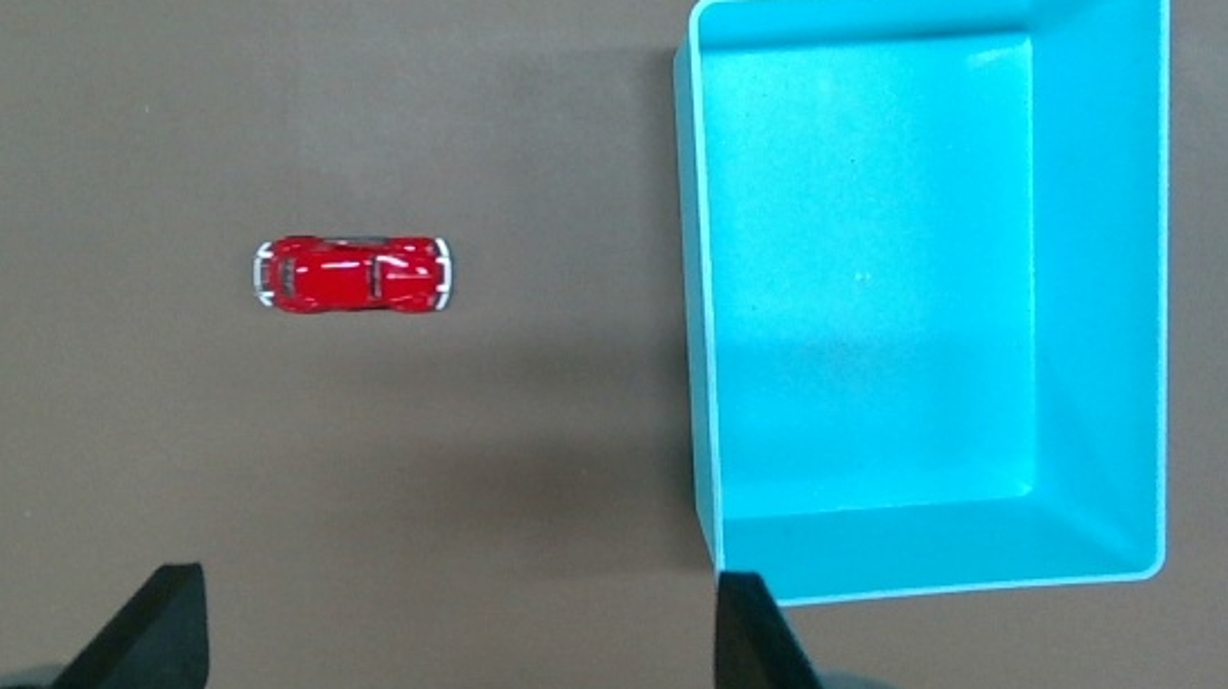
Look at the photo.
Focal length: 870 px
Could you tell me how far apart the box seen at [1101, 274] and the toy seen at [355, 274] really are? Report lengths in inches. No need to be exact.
About 17 inches, straight-line.
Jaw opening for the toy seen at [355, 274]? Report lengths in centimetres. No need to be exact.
It measures about 4 centimetres.
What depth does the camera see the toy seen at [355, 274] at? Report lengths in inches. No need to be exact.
Its depth is about 20 inches.
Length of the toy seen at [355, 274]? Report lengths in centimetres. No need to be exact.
That's around 12 centimetres.
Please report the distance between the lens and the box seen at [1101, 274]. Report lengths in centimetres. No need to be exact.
Maybe 48 centimetres.
